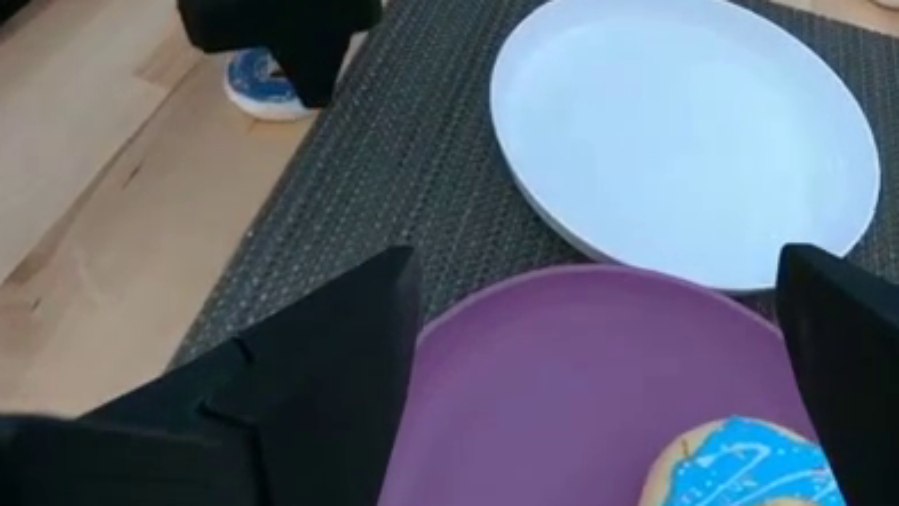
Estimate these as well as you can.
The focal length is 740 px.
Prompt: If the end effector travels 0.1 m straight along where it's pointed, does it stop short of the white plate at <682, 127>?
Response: Yes

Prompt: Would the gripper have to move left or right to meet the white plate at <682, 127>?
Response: right

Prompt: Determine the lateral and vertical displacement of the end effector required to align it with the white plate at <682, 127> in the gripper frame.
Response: Right 0.064 m and down 0.063 m

